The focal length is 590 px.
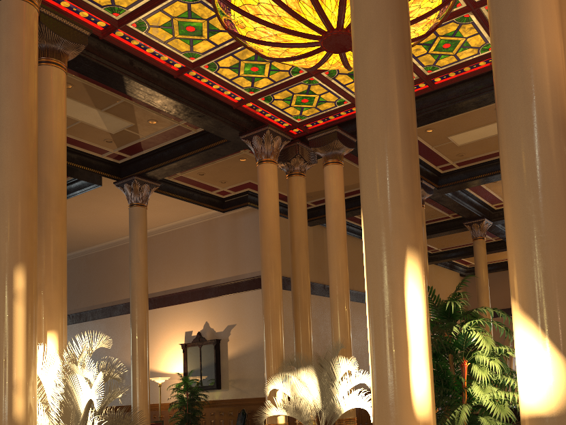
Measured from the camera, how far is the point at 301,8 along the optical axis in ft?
23.7

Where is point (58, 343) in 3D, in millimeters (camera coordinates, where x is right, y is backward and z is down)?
(-2457, -6665, 1449)

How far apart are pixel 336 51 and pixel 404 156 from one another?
475cm

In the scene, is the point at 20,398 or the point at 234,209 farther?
the point at 234,209

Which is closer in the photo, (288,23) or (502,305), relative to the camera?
(288,23)

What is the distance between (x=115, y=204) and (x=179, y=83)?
6678 mm

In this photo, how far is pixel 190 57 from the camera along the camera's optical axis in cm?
908

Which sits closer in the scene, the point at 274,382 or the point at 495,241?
the point at 274,382

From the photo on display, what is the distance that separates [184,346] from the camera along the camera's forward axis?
622 inches

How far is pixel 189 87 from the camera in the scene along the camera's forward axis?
9.79 meters

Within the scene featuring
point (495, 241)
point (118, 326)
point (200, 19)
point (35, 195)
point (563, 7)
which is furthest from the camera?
point (495, 241)

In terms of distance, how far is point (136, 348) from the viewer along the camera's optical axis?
11698mm

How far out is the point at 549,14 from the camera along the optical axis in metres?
3.02

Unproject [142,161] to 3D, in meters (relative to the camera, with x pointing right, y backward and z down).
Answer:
(-2.76, -12.43, -0.95)

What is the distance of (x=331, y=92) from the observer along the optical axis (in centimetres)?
1009

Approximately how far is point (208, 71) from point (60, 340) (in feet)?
15.1

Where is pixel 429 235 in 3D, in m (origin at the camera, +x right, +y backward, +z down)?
(4.45, -17.94, 0.65)

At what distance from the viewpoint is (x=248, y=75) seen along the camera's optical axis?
9.55 meters

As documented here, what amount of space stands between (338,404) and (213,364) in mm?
6292

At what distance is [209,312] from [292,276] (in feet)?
18.3

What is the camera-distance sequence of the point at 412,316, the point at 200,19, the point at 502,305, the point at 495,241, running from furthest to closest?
1. the point at 502,305
2. the point at 495,241
3. the point at 200,19
4. the point at 412,316

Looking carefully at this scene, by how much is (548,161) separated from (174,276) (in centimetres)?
1478

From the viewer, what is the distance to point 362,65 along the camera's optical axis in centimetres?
358
